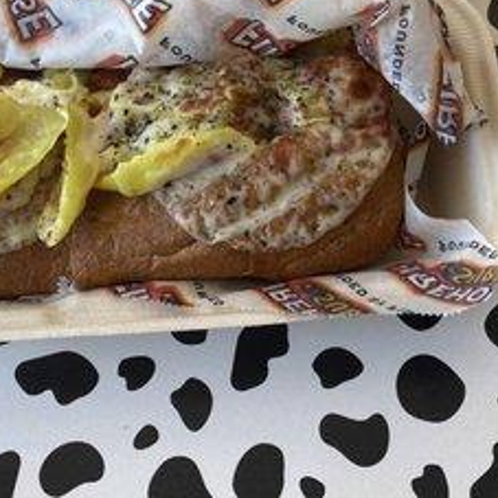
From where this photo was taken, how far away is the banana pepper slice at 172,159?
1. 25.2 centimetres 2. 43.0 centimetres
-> 2. 43.0 centimetres
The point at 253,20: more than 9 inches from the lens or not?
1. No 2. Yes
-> 2. Yes
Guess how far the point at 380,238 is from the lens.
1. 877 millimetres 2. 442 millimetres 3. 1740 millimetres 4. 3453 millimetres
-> 2. 442 millimetres
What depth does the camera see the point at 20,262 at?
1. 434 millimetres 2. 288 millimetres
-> 1. 434 millimetres
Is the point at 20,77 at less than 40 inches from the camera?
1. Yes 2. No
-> 1. Yes
